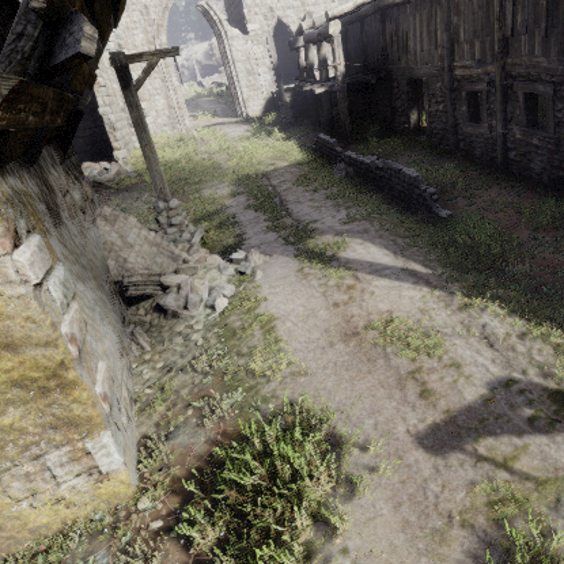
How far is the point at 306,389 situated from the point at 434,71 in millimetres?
12363

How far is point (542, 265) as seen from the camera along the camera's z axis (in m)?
7.29

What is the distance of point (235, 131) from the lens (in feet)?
78.2

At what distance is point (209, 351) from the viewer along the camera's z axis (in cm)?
737

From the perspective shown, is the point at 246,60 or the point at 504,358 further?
the point at 246,60

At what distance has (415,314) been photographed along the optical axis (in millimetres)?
6804

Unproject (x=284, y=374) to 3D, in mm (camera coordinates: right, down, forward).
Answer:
(76, 1289, 6427)

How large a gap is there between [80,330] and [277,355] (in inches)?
107

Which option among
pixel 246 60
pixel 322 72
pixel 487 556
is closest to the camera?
pixel 487 556

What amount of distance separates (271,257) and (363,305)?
9.74 ft

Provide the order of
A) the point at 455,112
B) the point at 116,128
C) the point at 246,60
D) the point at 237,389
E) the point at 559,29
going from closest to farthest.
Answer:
the point at 237,389, the point at 559,29, the point at 455,112, the point at 116,128, the point at 246,60

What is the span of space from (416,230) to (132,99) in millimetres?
7277

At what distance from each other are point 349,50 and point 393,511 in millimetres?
21127

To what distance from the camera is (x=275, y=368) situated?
258 inches

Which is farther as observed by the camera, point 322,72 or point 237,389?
point 322,72

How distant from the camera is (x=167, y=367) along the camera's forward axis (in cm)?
743

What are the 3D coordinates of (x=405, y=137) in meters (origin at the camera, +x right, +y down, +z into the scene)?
(4.91, -5.72, 16.26)

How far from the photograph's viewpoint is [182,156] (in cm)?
2133

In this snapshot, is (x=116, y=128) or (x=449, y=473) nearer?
(x=449, y=473)

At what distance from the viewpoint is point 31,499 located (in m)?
5.03

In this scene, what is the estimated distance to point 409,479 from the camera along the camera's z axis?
4504mm

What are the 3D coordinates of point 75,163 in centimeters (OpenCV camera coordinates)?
(-398, -236, 879)

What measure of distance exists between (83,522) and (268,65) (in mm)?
26621
